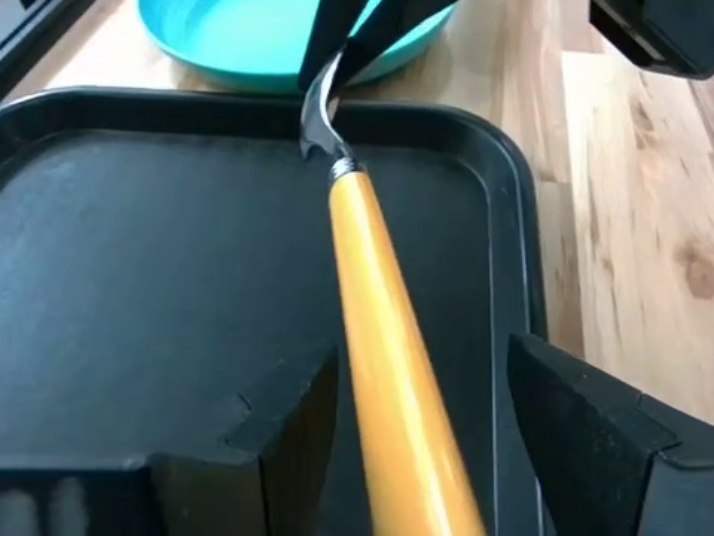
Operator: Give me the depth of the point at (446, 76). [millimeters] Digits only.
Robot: 358
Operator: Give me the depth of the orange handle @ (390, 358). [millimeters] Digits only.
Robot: 79
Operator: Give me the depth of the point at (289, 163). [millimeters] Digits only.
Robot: 314
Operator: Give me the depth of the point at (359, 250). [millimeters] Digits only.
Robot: 99
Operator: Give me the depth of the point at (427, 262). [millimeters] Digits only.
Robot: 264
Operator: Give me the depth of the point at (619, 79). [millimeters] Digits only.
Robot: 345
